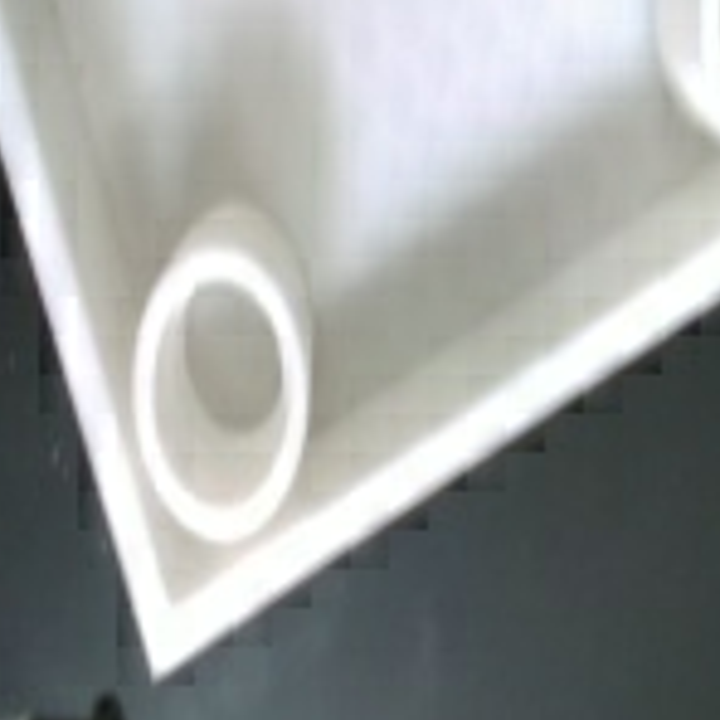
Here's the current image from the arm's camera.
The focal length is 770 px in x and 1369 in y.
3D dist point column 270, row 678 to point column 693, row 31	12 cm
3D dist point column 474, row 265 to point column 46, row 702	12 cm
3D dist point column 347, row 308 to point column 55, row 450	7 cm
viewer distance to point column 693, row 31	14 cm
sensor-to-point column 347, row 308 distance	17 cm
